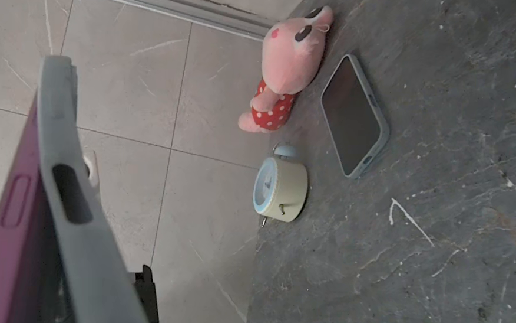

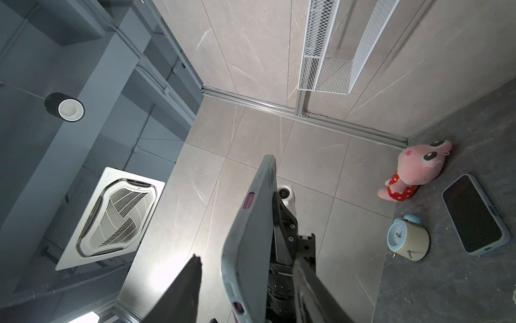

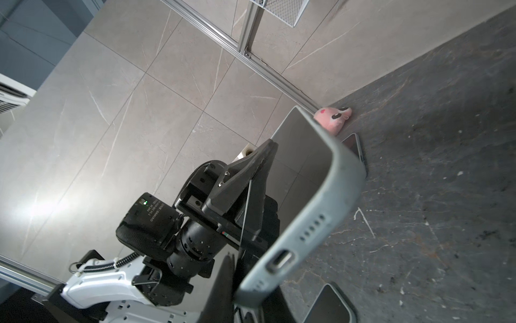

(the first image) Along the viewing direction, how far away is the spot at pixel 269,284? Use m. 0.650 m
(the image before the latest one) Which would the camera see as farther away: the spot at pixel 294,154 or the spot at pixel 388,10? The spot at pixel 294,154
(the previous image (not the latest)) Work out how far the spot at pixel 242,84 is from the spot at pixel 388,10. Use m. 0.602 m
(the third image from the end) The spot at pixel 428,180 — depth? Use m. 0.397 m
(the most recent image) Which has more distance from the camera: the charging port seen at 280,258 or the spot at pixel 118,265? The spot at pixel 118,265
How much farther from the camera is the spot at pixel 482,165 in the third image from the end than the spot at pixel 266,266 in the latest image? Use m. 0.286 m
